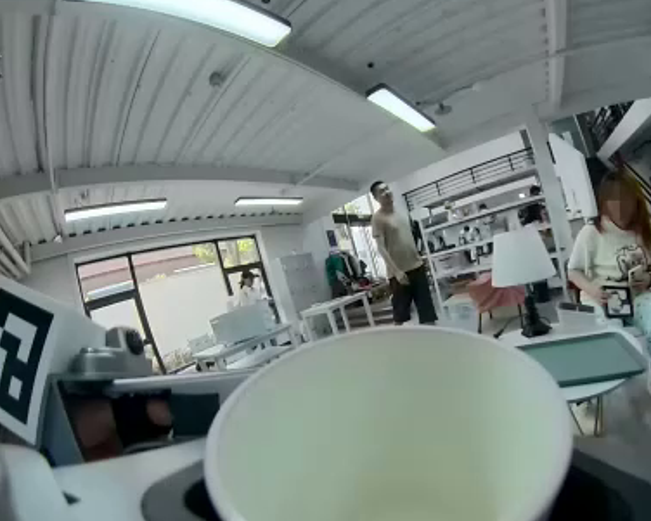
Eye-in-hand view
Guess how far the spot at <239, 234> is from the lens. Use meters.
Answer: ~5.555 meters
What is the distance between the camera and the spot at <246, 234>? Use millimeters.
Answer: ~5633 millimeters
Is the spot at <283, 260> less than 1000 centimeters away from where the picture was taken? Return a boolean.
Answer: true
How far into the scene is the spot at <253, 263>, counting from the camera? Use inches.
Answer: ~224.6 inches
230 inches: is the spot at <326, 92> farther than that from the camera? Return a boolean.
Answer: false
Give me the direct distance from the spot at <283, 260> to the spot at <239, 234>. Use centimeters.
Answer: ~108.4 centimeters
